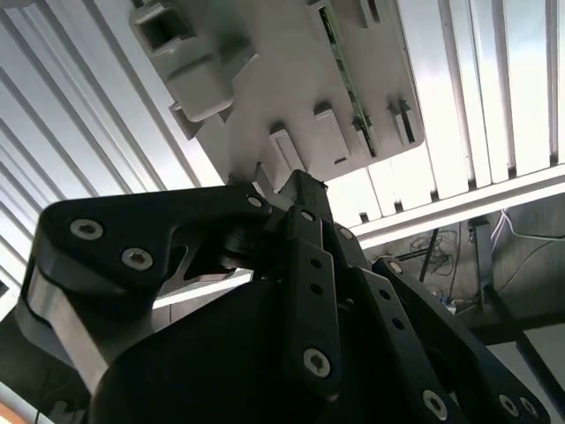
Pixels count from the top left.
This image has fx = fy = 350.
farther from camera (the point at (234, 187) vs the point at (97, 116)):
The point at (97, 116)
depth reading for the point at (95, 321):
7 cm
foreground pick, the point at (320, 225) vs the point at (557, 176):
The point at (320, 225)
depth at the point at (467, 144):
36 cm
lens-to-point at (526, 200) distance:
38 cm
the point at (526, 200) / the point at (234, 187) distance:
38 cm
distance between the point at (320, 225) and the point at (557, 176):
37 cm
